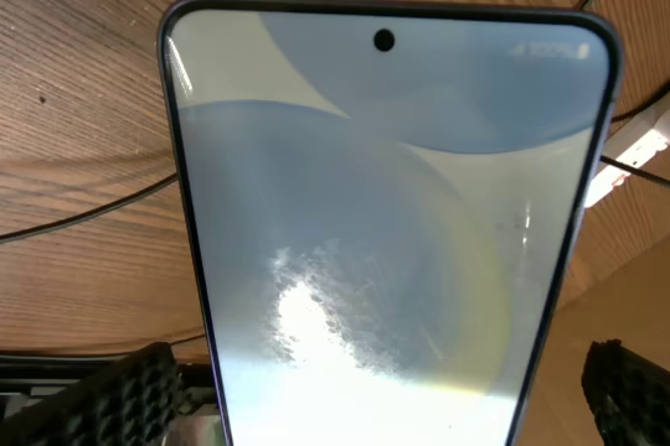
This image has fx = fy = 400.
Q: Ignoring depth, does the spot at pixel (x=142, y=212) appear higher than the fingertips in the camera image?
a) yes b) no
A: a
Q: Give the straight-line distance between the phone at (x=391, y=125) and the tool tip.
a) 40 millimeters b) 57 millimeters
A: b
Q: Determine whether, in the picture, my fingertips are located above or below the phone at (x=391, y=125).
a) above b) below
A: b
